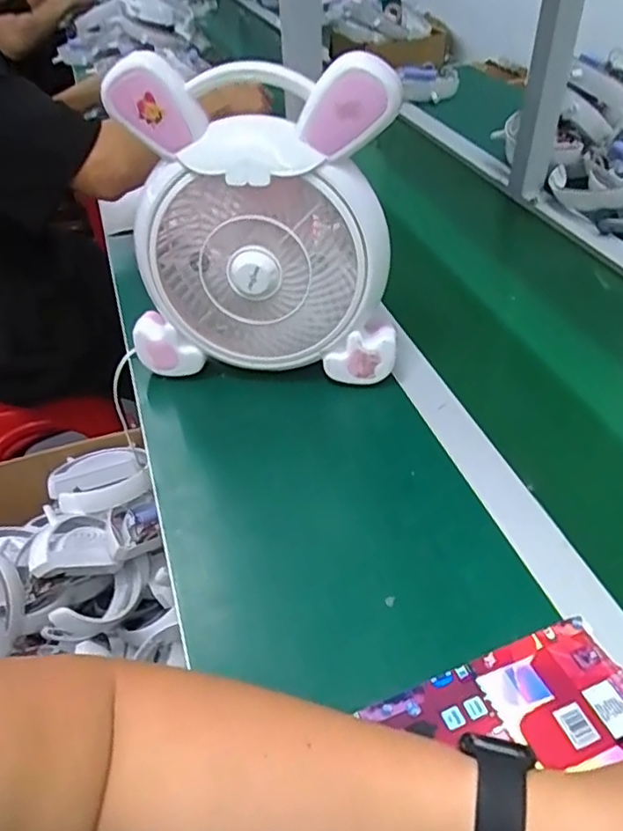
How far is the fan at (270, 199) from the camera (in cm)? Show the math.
Endpoints: (252, 62), (252, 369)
Actual size ≈ 27.9 cm
Size in pixels = 369 - 62 = 307 px
Focal length ≈ 620 px
Depth = focal length · actual size / size in pixels = 620 · 27.9 / 307 = 56.3 cm
